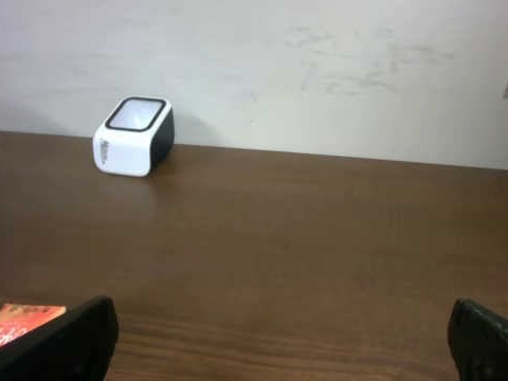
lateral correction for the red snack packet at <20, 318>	Left.
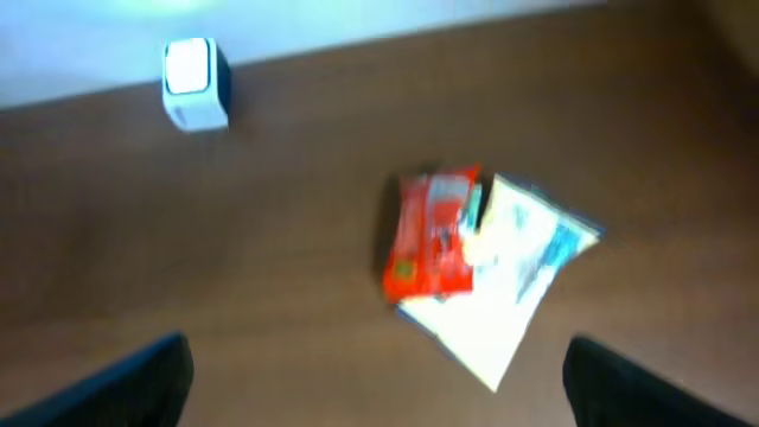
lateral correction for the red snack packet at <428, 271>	Right.
